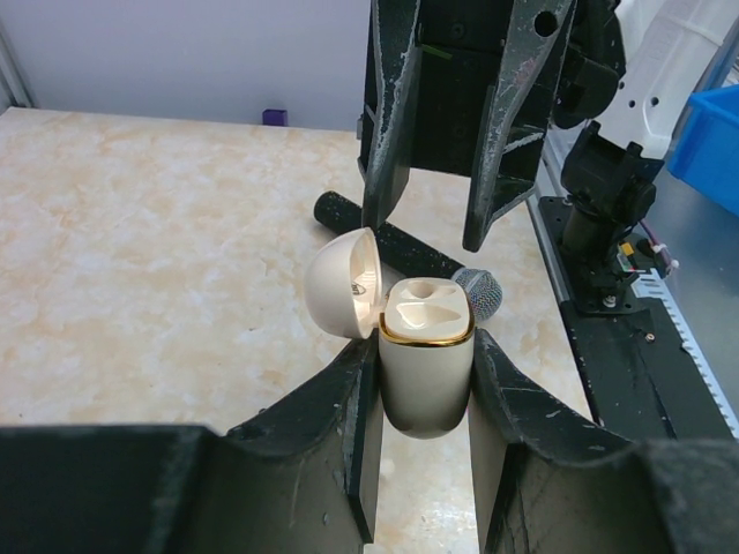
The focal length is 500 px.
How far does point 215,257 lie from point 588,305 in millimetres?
390

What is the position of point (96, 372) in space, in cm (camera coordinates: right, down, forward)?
(-22.5, 7.9, 43.8)

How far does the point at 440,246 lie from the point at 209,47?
0.457 meters

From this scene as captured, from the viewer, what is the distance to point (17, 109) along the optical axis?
2.434 ft

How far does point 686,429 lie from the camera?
0.400m

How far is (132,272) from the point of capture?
20.52 inches

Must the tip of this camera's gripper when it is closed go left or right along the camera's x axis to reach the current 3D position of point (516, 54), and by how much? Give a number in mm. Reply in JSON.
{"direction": "right", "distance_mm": 32}

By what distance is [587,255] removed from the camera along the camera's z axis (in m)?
0.529

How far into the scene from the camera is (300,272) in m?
0.528

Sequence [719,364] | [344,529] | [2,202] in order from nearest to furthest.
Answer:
[344,529] < [719,364] < [2,202]

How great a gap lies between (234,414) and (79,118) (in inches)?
21.48

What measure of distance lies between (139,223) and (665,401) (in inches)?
22.28

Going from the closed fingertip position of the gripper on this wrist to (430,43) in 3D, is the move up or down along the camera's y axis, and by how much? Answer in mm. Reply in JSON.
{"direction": "up", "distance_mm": 111}

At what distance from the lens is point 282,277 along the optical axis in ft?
1.713

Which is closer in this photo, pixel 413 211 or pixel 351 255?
pixel 351 255

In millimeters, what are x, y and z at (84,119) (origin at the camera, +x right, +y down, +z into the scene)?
(-390, -218, 730)

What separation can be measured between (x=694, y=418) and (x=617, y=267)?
182 mm

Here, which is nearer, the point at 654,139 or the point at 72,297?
the point at 654,139

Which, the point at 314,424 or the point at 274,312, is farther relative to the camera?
the point at 274,312

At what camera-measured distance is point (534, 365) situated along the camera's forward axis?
45.1 cm

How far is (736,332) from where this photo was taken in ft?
1.570

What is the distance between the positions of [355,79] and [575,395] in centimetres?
55.9

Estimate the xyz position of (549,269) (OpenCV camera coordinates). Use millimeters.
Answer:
(204, -9, 548)

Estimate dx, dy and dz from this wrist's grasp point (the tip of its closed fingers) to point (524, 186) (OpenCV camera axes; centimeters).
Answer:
(4.7, -5.6, 5.0)

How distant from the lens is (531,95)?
185 mm

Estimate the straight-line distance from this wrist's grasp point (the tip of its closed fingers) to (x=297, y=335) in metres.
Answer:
0.334

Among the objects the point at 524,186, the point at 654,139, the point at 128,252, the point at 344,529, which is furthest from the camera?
the point at 128,252
